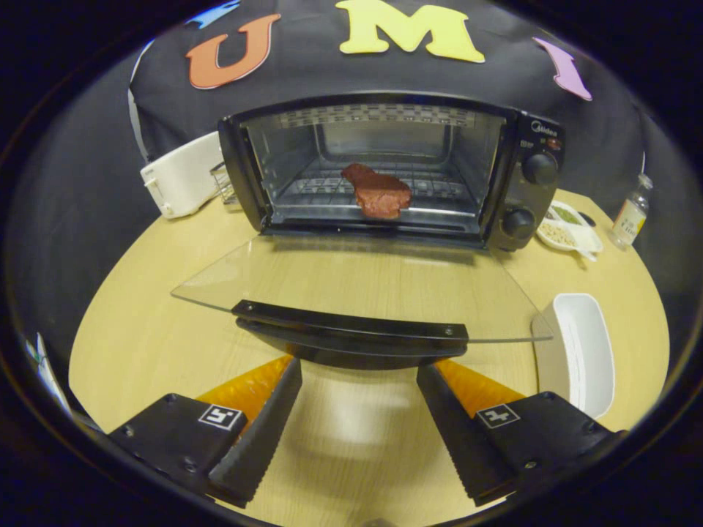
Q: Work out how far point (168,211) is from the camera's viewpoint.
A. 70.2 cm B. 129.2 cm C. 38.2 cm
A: C.
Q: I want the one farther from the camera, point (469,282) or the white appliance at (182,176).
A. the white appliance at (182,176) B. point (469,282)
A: A.
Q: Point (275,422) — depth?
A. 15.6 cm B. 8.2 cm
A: B.
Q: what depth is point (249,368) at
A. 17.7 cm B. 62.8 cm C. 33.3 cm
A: A.
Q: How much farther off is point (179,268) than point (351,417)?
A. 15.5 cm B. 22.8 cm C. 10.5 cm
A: A.
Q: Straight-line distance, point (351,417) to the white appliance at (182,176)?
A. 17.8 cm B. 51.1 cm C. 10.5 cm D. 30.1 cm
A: B.
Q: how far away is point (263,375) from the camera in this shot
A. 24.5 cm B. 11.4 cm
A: B.
